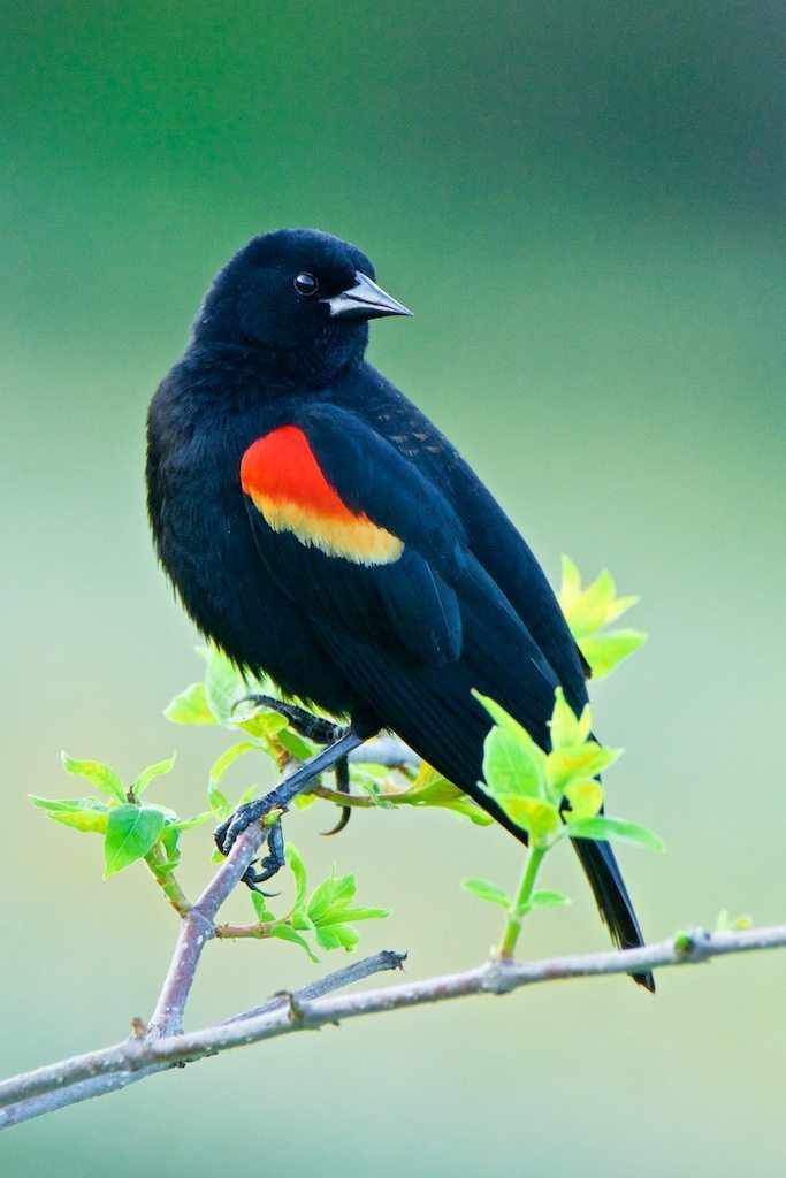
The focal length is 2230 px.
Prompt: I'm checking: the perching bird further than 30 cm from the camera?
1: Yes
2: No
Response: 1

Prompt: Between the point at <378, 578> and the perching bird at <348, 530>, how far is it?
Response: 1.4 cm.

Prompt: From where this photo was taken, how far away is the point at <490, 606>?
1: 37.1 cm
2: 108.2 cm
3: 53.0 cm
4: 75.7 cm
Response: 3

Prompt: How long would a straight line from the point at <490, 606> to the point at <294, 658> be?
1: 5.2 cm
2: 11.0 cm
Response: 1

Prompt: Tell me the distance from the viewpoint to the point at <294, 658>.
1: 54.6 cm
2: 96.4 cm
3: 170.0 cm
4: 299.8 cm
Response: 1

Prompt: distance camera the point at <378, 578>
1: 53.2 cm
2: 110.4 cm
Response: 1

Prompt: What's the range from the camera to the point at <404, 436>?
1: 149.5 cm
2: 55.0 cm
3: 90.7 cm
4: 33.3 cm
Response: 2

